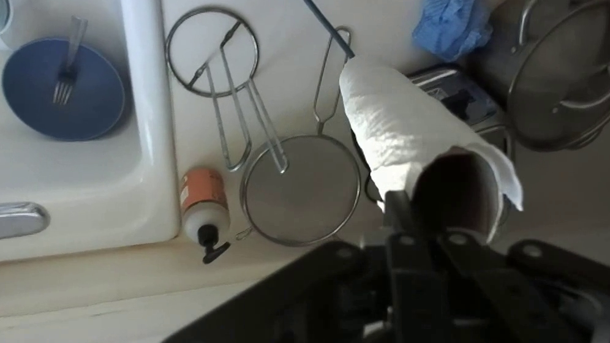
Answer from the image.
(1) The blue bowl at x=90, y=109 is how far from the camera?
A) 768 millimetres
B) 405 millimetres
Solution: A
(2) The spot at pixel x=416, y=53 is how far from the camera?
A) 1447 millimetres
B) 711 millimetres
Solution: B
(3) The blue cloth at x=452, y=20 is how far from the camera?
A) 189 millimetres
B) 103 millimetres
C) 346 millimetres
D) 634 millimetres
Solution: D
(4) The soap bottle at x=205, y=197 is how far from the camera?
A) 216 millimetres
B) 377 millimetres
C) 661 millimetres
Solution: C
